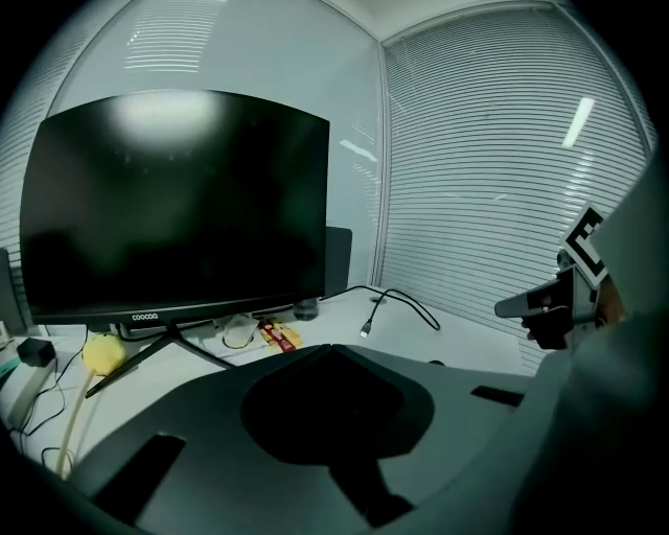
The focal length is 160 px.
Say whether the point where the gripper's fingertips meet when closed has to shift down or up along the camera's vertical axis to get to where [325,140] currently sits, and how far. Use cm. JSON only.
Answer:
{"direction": "up", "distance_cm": 30.0}

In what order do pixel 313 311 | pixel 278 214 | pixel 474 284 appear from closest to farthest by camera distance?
1. pixel 278 214
2. pixel 313 311
3. pixel 474 284

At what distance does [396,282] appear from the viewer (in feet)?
2.273

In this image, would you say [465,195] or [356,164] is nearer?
[465,195]

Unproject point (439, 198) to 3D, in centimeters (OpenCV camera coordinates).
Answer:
(40.6, -26.6, 50.5)

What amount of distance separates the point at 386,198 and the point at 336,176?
0.290 metres

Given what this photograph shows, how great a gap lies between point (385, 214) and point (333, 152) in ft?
1.169

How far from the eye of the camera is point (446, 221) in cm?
49.6

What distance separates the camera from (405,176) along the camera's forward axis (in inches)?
23.66

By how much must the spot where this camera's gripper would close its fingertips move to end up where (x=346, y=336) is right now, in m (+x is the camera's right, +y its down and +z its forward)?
(0.021, 0.097, 0.213)

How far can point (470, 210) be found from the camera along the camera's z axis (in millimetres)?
423

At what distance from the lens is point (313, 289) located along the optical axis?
0.977 feet

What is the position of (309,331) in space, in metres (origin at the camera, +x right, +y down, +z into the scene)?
(-0.051, 0.142, 0.332)

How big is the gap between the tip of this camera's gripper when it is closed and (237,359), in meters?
0.218

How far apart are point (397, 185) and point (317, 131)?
0.524 m

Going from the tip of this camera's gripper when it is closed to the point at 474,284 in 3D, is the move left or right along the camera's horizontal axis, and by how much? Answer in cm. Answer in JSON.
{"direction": "right", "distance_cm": 47.8}

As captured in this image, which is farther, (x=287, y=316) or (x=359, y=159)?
(x=359, y=159)

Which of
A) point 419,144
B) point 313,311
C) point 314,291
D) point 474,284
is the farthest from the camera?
point 419,144

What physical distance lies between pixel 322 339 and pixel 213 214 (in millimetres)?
293

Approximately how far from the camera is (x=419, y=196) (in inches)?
22.22

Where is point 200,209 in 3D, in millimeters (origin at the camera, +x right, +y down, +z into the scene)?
(-175, -77, 164)

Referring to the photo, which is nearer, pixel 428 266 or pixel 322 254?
pixel 322 254

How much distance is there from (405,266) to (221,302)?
2.172 ft

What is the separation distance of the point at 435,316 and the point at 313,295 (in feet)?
1.325

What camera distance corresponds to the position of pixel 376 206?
67.2 cm

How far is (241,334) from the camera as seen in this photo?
0.814 ft

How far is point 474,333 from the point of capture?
0.329 meters
